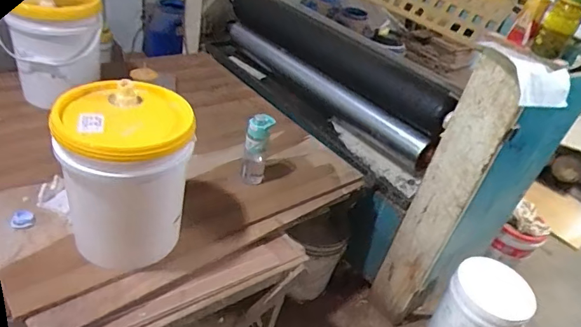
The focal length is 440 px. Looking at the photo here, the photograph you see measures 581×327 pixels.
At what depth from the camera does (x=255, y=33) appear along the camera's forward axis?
2.192m

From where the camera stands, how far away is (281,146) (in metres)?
1.661

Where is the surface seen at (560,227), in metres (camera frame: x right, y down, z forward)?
(1.515, 0.358, 2.438)

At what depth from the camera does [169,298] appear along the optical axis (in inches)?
41.53

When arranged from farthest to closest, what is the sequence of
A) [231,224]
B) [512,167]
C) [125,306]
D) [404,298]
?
[404,298], [512,167], [231,224], [125,306]

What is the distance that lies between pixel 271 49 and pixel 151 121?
128.3 cm

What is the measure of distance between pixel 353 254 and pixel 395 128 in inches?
23.42

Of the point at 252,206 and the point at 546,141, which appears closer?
the point at 252,206

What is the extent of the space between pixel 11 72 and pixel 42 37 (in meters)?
0.305

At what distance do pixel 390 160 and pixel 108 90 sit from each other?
3.649 feet

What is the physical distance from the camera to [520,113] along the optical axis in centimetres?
122.6

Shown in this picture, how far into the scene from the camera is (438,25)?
1.391 meters

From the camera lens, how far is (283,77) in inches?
82.94

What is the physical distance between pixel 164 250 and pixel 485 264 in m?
1.187

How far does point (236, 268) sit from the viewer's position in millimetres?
1181

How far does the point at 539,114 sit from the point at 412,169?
51.6cm

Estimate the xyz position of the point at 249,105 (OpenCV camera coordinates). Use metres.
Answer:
(-0.173, -0.242, 1.834)

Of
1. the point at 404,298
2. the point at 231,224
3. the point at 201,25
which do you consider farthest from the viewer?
the point at 201,25

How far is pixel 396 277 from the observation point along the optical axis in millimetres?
1715

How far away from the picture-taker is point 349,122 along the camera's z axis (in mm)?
1831

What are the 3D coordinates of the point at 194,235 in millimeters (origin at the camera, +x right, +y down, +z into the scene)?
(-269, 199, 1214)

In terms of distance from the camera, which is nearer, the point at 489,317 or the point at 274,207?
the point at 274,207

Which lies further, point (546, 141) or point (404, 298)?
point (404, 298)
